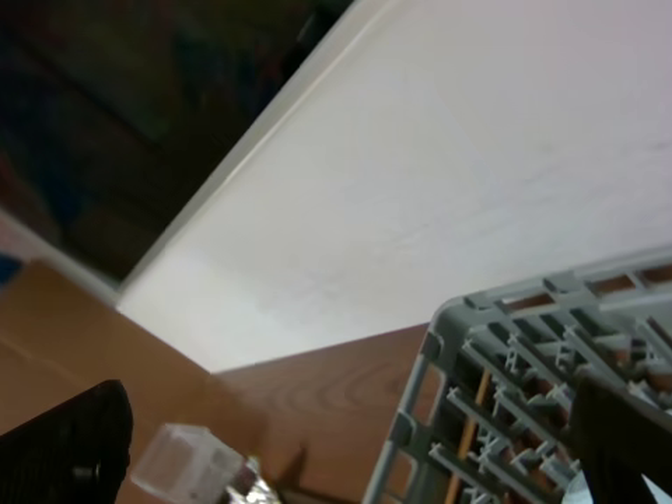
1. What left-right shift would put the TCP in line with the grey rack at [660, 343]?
right: 22.8cm
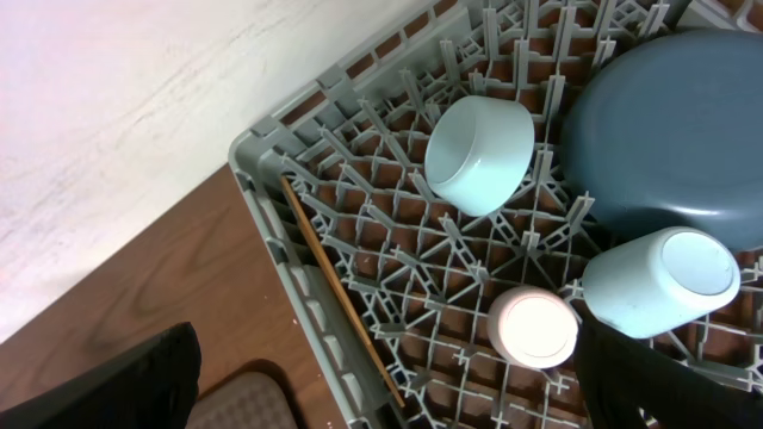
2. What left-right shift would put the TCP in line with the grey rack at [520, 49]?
right: 13.9cm
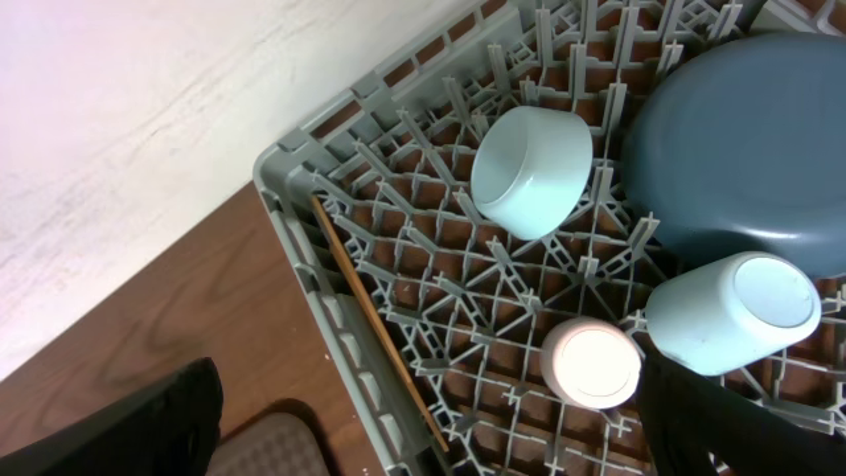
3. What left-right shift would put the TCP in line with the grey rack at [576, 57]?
right: 14.0cm
